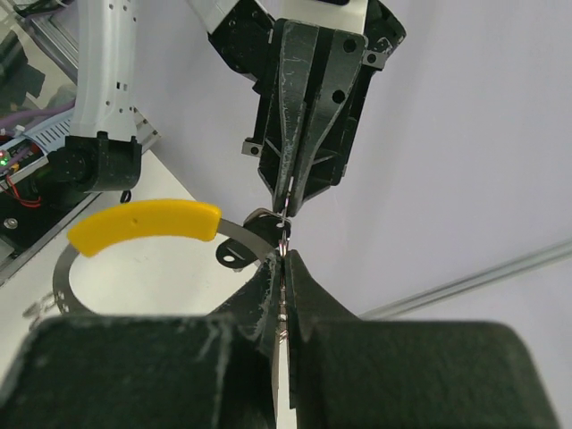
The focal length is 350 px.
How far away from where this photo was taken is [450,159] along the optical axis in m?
0.719

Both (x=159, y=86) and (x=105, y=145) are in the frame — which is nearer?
(x=105, y=145)

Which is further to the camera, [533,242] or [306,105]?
[533,242]

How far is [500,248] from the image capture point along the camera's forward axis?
82.6 centimetres

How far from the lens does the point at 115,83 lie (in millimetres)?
417

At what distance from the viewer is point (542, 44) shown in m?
0.587

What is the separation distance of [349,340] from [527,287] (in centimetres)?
101.1

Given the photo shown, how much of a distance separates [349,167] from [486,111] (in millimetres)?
280

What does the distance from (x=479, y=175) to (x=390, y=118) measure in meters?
0.234

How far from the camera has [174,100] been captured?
0.714 m

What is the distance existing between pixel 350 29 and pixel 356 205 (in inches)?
23.42

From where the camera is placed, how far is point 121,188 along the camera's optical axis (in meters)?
0.461

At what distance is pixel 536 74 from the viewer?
0.613m

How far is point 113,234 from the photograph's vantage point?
0.536 feet

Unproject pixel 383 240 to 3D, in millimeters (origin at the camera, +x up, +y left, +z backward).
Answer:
(-59, -236, -850)

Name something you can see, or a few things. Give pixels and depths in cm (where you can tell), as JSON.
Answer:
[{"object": "yellow segment", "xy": [143, 222], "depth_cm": 15.9}, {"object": "band", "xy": [241, 233]}]

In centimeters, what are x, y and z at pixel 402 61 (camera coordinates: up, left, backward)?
(28.2, -20.9, -62.7)

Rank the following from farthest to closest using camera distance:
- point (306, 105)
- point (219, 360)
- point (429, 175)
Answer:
point (429, 175), point (306, 105), point (219, 360)
